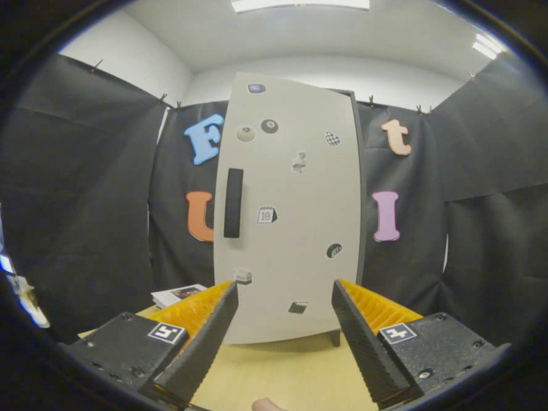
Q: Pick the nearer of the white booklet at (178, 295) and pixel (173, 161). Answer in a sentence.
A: Between the white booklet at (178, 295) and pixel (173, 161), the lens is nearest to the white booklet at (178, 295).
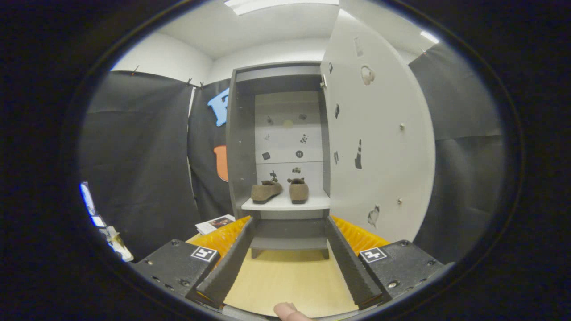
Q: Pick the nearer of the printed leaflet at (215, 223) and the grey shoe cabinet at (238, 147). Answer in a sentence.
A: Between the printed leaflet at (215, 223) and the grey shoe cabinet at (238, 147), the lens is nearest to the grey shoe cabinet.
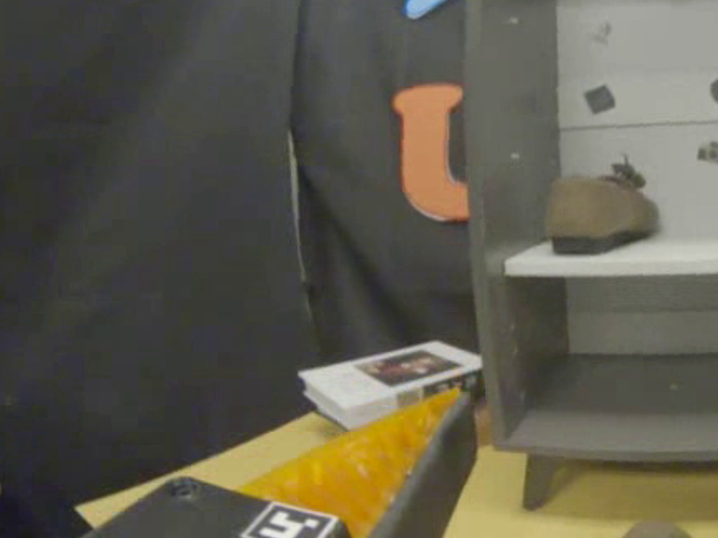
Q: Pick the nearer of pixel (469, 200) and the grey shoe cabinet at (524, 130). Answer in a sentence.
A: Between pixel (469, 200) and the grey shoe cabinet at (524, 130), the lens is nearest to pixel (469, 200).
